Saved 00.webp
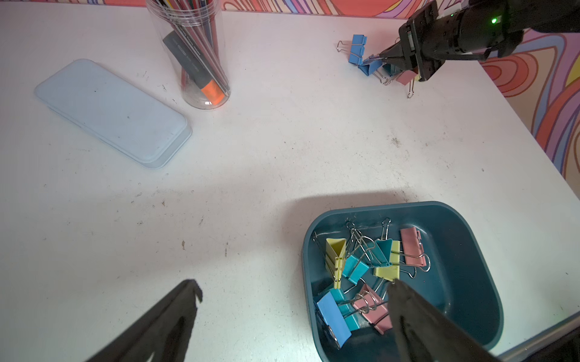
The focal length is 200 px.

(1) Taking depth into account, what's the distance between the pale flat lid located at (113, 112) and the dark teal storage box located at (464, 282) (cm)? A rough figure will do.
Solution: 55
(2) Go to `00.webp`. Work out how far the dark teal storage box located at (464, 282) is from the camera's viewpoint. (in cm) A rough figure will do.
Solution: 29
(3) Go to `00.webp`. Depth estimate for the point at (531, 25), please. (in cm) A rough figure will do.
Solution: 25
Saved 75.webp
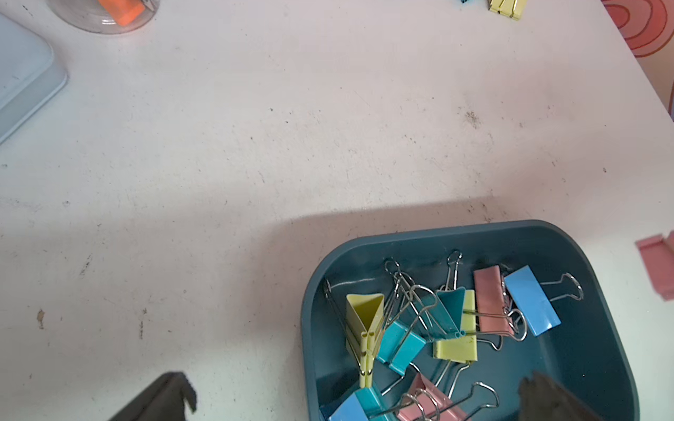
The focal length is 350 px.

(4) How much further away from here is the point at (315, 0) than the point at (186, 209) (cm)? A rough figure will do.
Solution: 11
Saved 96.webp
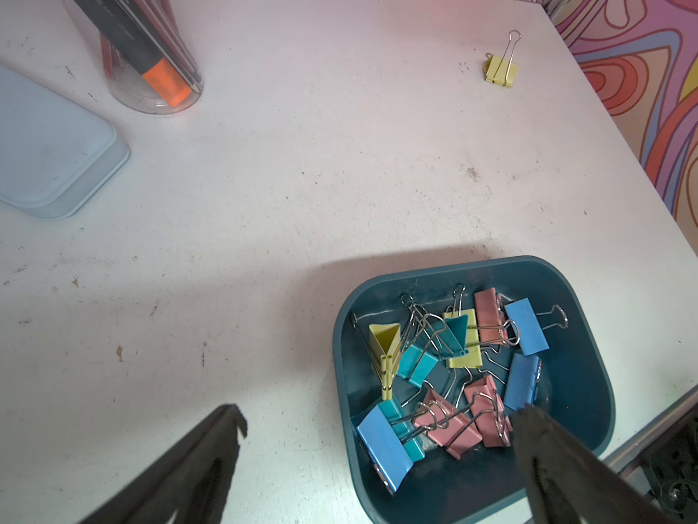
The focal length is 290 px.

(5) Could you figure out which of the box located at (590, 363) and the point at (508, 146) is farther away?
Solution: point at (508, 146)
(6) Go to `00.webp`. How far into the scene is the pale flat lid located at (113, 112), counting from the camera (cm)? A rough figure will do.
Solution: 29
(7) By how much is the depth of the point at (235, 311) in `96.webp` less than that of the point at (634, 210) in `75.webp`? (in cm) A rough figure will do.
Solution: 16
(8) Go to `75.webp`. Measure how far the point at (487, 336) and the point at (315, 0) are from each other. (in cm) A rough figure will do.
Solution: 37
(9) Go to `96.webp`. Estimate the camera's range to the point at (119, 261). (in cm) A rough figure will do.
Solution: 26
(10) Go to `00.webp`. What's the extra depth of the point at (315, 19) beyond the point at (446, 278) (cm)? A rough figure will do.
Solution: 21
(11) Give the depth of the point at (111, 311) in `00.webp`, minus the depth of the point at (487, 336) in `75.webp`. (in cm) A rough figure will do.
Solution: -8
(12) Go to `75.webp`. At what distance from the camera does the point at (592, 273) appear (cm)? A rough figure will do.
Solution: 28
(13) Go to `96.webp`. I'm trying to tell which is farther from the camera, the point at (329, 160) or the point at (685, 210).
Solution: point at (685, 210)
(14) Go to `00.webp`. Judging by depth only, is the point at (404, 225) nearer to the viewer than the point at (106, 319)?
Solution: No
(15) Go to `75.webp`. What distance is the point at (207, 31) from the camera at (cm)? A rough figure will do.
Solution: 33
